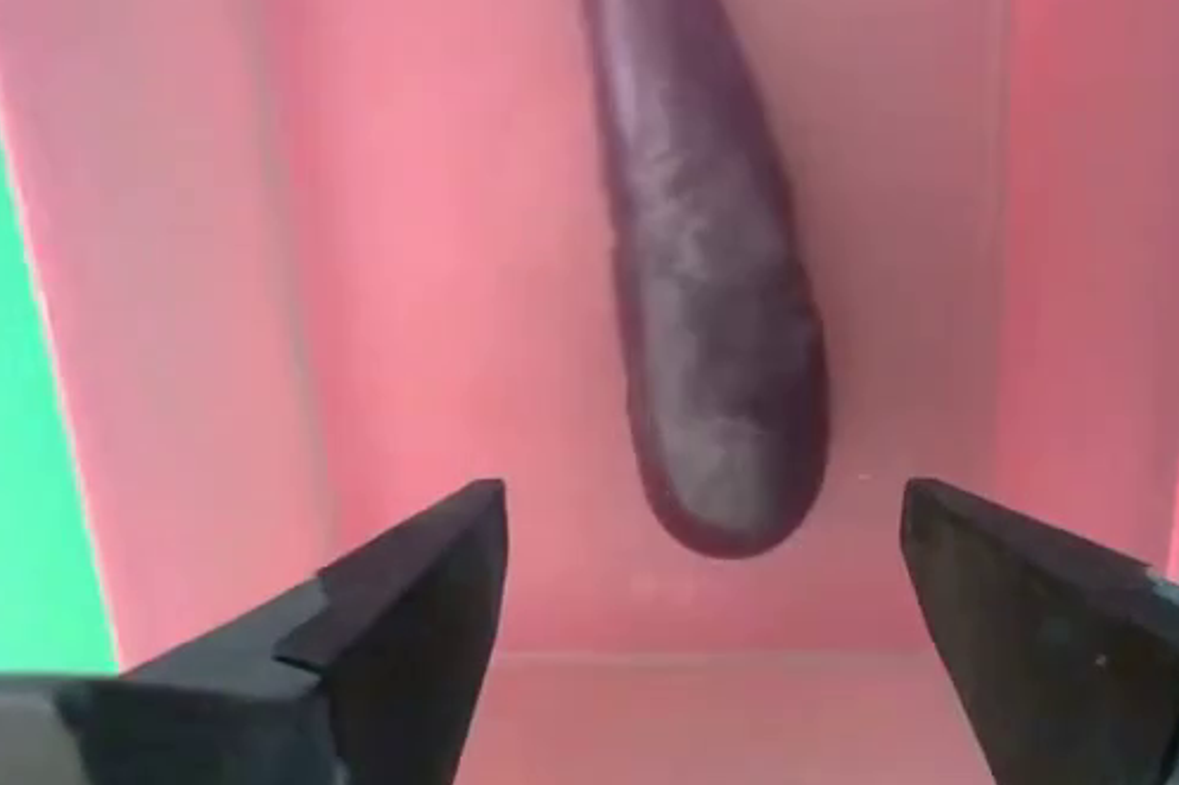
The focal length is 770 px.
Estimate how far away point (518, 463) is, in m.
0.20
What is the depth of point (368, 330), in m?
0.19
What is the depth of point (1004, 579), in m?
0.08
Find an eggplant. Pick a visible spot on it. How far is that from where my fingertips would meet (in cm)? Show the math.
Where the fingertips would meet: at (708, 529), depth ≈ 11.0 cm
Eggplant: at (722, 342), depth ≈ 15.6 cm
Forward = object depth − fingertip depth = 15.6 − 11.0 = 4.6 cm
Right of the fingertips ≈ 0.7 cm
Down from the fingertips ≈ -3.0 cm
Straight-line distance = √(forward² + right² + down²) = √(4.6² + 0.7² + (-3.0)²) = 5.5 cm
